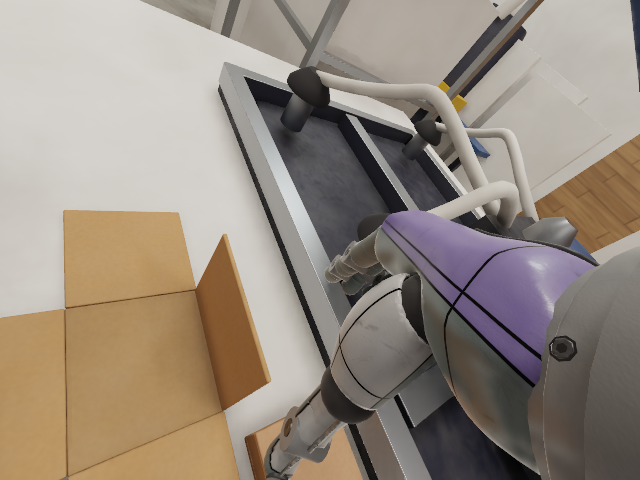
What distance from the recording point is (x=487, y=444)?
0.491 m

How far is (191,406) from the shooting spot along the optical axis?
1.069ft

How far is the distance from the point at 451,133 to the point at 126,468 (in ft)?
2.065

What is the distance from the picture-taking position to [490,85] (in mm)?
2914

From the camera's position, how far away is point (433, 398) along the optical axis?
16.87 inches

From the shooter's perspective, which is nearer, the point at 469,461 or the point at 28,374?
the point at 28,374

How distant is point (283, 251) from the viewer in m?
0.524

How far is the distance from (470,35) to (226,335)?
2015 mm

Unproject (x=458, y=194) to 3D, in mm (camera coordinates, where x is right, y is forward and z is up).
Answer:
(498, 1031, 164)

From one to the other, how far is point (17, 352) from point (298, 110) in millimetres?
627

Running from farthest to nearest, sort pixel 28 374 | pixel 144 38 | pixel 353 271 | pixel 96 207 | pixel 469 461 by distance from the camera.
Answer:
pixel 144 38 > pixel 469 461 > pixel 96 207 > pixel 28 374 > pixel 353 271

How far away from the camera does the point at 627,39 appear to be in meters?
2.705

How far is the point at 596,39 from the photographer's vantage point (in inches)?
112.81

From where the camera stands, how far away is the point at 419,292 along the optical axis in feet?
0.276

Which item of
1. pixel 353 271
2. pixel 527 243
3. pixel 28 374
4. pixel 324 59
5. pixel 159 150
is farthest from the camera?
pixel 324 59

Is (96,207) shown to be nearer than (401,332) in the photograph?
No

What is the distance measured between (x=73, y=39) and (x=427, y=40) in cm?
155.9

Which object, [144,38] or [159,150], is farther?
[144,38]

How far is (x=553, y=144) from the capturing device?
2467 millimetres

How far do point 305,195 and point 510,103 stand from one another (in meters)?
3.005

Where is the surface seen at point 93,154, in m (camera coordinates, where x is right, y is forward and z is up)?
(-0.355, 0.449, 0.134)

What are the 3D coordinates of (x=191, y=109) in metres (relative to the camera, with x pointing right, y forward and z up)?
(-0.287, 0.640, 0.291)

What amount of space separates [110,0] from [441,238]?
41.10 inches
